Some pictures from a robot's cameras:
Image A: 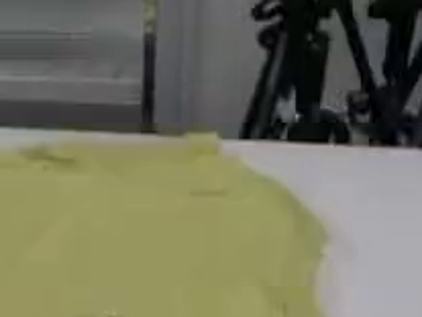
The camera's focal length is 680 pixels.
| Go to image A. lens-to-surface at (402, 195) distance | 58 cm |
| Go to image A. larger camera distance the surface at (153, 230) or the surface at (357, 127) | the surface at (357, 127) |
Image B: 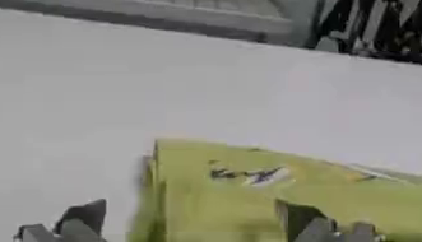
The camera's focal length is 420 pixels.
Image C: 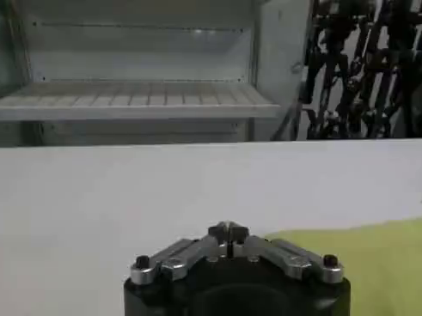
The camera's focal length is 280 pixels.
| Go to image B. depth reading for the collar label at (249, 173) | 30 cm |
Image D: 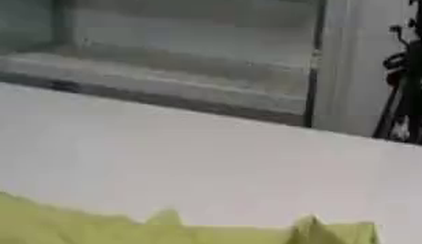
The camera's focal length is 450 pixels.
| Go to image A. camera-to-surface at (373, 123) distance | 125 cm |
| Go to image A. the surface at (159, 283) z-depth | 42 cm |
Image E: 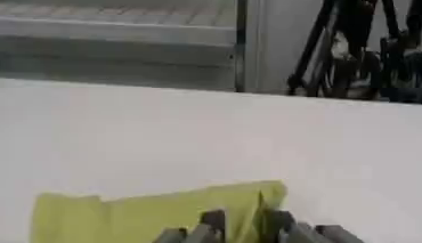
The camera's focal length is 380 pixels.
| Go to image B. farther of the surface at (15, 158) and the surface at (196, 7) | the surface at (196, 7) |
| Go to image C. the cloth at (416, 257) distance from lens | 24 cm |
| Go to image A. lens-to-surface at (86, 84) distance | 111 cm |
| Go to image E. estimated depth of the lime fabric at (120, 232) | 22 cm |
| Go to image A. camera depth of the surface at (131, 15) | 144 cm |
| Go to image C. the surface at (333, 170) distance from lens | 39 cm |
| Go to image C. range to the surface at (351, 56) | 96 cm |
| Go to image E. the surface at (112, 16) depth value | 90 cm |
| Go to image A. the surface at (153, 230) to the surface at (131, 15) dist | 102 cm |
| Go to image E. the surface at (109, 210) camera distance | 24 cm |
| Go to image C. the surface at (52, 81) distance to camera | 111 cm |
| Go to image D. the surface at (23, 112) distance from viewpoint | 65 cm |
